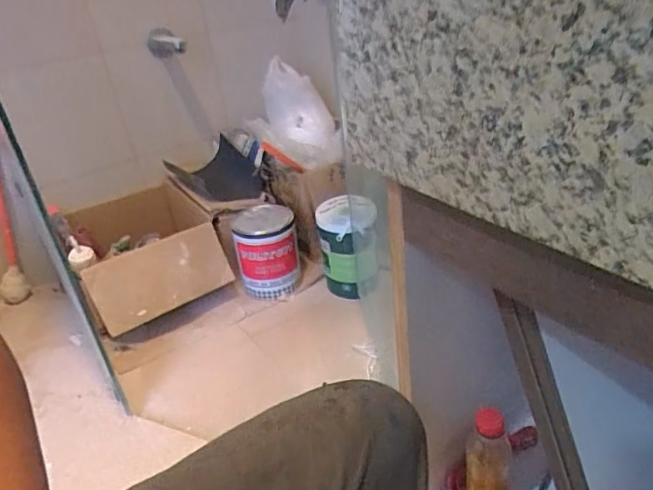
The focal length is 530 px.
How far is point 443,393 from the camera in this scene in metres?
0.742

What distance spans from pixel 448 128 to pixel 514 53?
6.8 cm

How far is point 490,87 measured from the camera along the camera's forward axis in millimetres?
293

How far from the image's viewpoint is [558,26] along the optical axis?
0.251 m

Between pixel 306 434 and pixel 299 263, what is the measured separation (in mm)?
1024

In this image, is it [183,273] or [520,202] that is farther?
[183,273]

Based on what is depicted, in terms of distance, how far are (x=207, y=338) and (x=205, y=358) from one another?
1.95 inches

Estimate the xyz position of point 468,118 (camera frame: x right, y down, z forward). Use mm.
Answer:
(85, -76, 316)

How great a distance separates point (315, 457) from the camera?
15.12 inches

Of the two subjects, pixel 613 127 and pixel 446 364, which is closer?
pixel 613 127

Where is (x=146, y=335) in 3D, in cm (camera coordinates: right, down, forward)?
(-43.1, 21.7, 129.5)

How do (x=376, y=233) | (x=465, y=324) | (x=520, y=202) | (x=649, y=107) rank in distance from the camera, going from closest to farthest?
(x=649, y=107)
(x=520, y=202)
(x=465, y=324)
(x=376, y=233)

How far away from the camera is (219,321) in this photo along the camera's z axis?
1.314 m

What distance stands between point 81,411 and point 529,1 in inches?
44.89

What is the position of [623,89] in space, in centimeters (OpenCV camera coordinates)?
(13.5, -7.0, 23.6)

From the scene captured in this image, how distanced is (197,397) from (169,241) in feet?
1.256

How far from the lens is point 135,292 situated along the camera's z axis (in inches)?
49.71

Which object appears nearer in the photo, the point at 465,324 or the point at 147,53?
the point at 465,324

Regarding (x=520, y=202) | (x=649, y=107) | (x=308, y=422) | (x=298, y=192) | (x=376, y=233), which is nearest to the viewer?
(x=649, y=107)

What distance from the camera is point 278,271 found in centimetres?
136.1

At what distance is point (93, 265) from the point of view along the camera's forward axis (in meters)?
1.236

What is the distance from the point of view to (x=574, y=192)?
0.277 meters

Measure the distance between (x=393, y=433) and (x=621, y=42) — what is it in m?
0.313
